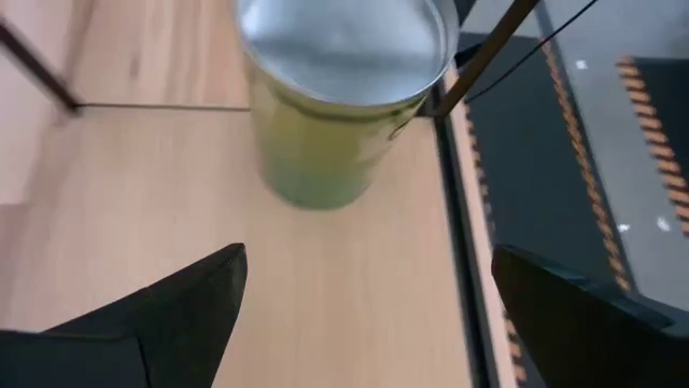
further back: pixel (26, 104) or pixel (536, 332) - pixel (26, 104)
further back: pixel (642, 321) or pixel (685, 220) - pixel (685, 220)
further back: pixel (199, 265) or pixel (83, 98) - pixel (83, 98)
straight-line distance pixel (199, 265) to pixel (83, 98) - 219 mm
pixel (612, 88) depth value - 1408 mm
